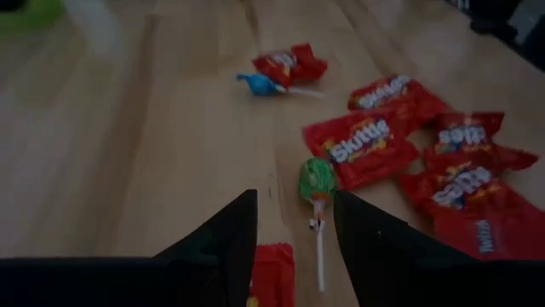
Are my finger tips less than 6.1 cm off from the red packet at (356, 140)? No
Can you tell how far the green lollipop at (317, 175) is from the camera? Use centimeters. Just the number. 18.3
From the wrist camera, does the green lollipop at (317, 175) show up left or right of the gripper? right
